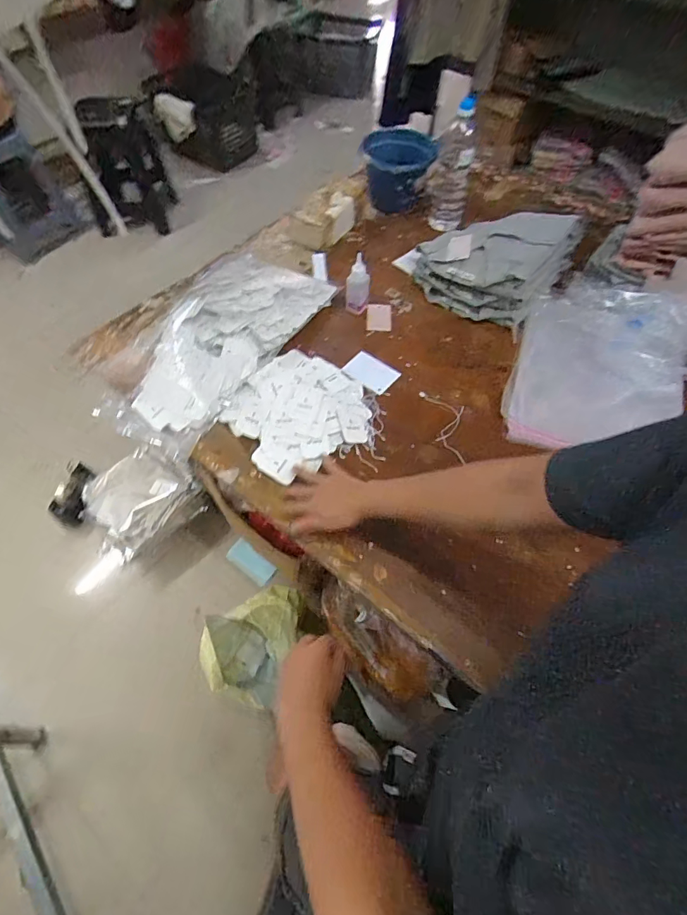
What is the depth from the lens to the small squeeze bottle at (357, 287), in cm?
97.7
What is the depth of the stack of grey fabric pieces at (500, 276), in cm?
103.3
